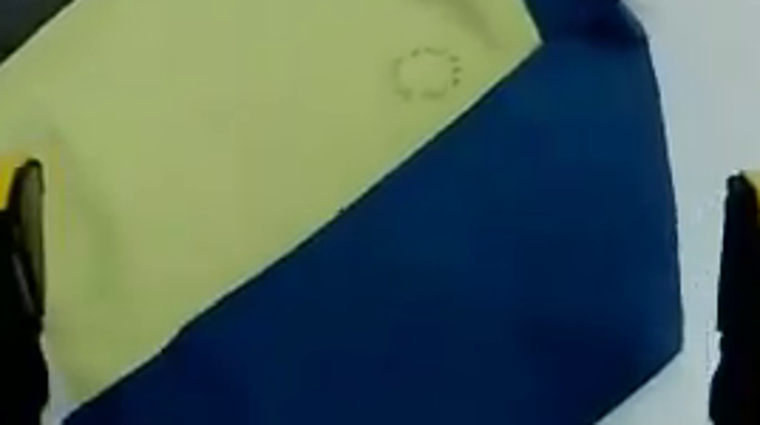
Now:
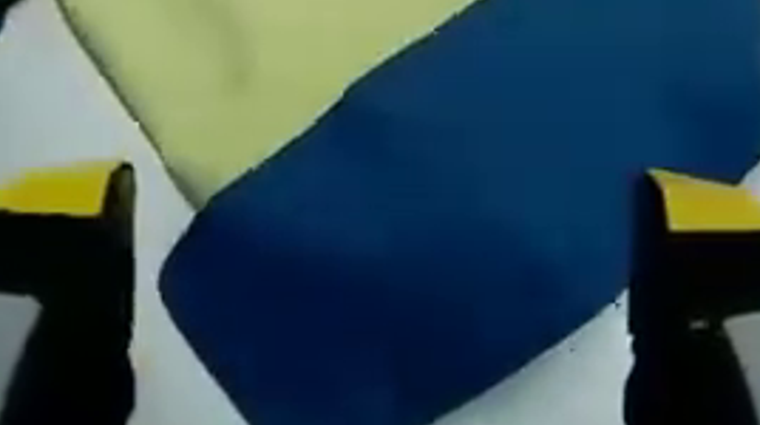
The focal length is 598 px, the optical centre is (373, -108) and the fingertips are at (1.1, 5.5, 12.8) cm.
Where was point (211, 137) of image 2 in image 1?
[82, 340]
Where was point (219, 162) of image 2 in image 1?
[89, 369]
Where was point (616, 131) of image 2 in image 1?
[498, 363]
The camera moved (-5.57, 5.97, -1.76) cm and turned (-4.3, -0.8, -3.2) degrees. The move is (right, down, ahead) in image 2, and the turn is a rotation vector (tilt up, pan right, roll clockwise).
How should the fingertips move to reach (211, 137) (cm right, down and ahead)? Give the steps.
Same point in image 1: (82, 340)
Lens distortion: too large to triangulate
Estimated depth ≈ 19.1 cm
Right of the camera ≈ -5.7 cm
Down from the camera ≈ 8.5 cm
From the fingertips = (right, down, depth) - fingertips = (-5.7, 8.5, 19.1) - (1.1, 5.5, 12.8) = (-6.8, 3.0, 6.3) cm
Between the fingers? no
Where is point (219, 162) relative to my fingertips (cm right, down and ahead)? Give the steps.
Same point in image 1: (89, 369)
Lens distortion: too large to triangulate
Estimated depth ≈ 18.1 cm
Right of the camera ≈ -5.2 cm
Down from the camera ≈ 9.0 cm
From the fingertips = (right, down, depth) - fingertips = (-5.2, 9.0, 18.1) - (1.1, 5.5, 12.8) = (-6.3, 3.5, 5.3) cm
Between the fingers? no
